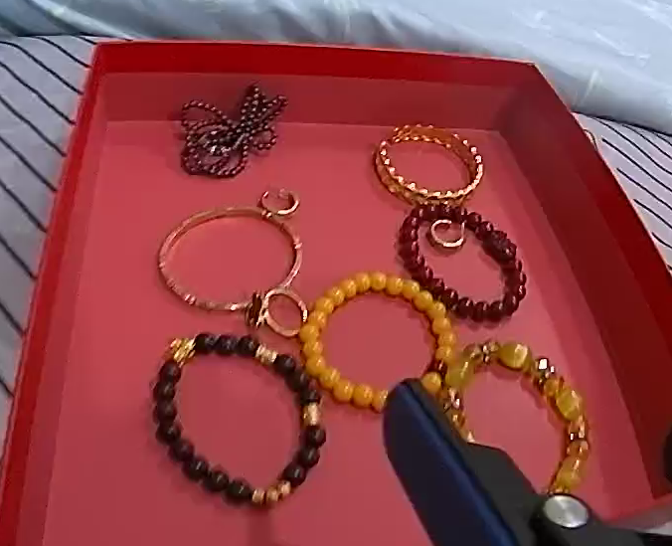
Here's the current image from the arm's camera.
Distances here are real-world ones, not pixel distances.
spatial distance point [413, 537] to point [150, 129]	229 millimetres.
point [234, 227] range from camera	268 millimetres.
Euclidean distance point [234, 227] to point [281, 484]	121 millimetres.
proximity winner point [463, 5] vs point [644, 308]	Point [644, 308].
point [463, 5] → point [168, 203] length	257 millimetres.
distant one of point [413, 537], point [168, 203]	Point [168, 203].
